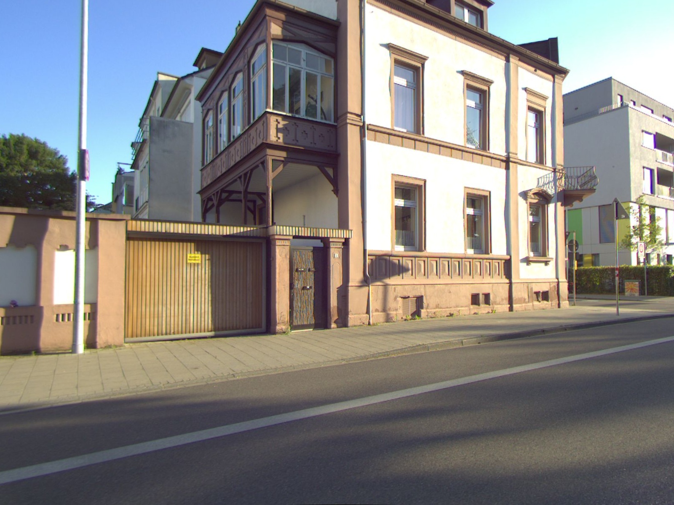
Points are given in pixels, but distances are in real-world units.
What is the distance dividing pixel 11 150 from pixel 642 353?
51107 mm

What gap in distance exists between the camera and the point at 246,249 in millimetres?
10303

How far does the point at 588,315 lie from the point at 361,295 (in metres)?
7.16

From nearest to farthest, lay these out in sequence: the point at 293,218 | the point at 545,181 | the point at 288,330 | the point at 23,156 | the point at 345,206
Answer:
the point at 288,330
the point at 345,206
the point at 293,218
the point at 545,181
the point at 23,156

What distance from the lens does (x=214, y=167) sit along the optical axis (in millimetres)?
14569

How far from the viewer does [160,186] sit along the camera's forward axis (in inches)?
774

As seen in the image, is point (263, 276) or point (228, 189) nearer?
point (263, 276)

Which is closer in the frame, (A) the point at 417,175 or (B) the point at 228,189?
(A) the point at 417,175

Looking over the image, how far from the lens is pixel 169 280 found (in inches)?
368

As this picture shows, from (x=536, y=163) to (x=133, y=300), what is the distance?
14.9m

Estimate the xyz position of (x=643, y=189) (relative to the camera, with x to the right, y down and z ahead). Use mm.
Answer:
(25085, -4967, 33575)

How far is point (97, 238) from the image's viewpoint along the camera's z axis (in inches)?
324

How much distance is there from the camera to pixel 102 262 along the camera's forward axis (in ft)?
27.1

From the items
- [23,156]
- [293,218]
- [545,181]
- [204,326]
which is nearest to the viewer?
[204,326]

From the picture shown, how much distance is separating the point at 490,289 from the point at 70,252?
485 inches

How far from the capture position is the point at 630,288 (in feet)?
86.4

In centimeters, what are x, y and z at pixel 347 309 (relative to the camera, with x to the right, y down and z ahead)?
(29, 149, 1118)

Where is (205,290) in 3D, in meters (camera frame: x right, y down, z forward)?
(-3.07, 0.86, 9.77)

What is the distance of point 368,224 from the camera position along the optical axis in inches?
465

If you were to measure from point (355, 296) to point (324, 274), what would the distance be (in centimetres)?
107

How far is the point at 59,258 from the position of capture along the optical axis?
7.96m

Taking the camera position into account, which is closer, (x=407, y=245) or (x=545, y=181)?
(x=407, y=245)

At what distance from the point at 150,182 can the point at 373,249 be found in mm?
12696
